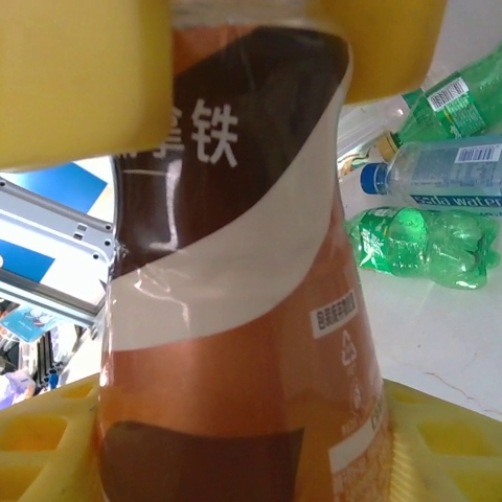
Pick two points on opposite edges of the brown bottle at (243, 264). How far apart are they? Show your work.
Actual span ≈ 3.8 cm
Edge pixels: (115, 264), (352, 264)
Span in pixels = 352 - 115 = 237 px
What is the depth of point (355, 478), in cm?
6.3
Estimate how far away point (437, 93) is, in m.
0.37
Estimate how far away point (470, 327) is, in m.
0.32
